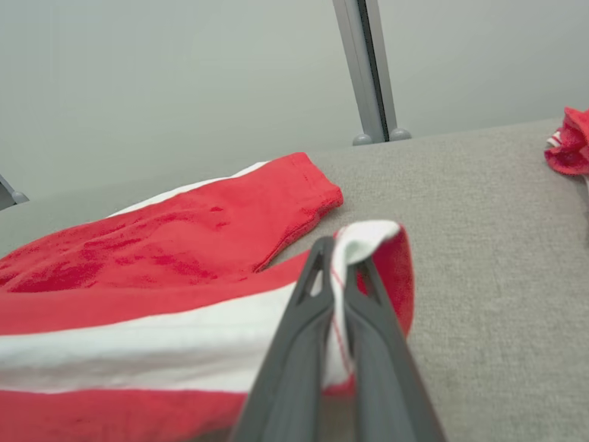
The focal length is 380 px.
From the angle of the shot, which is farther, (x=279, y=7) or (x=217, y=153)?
(x=217, y=153)

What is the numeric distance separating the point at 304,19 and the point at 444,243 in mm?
498

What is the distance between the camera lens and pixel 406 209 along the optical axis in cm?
27.4

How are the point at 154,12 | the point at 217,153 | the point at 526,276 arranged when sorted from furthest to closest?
the point at 217,153, the point at 154,12, the point at 526,276

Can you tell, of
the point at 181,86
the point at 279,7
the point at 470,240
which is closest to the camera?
the point at 470,240

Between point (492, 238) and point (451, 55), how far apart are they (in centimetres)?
44.4

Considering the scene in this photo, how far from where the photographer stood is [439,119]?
24.55 inches

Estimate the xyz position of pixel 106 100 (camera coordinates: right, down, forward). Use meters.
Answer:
(-0.379, -0.247, 0.808)

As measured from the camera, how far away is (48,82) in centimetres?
82.4

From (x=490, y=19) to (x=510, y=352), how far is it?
529 millimetres

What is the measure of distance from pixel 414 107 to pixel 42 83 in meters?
0.761

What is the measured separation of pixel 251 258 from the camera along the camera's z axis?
274 millimetres

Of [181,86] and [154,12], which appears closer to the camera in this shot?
[154,12]

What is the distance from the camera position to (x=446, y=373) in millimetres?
169

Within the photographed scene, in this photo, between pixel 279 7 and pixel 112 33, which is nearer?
pixel 279 7

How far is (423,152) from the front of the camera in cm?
35.0

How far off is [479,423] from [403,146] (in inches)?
11.25

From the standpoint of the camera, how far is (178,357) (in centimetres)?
13.8

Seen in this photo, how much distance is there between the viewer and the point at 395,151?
372 millimetres

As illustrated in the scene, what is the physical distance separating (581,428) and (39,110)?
41.82 inches

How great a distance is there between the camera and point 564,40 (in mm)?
490

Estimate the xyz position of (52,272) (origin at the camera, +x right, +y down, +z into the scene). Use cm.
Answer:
(-17.9, 3.9, 29.6)

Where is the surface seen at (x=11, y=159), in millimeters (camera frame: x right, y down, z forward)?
(-714, -156, 1019)
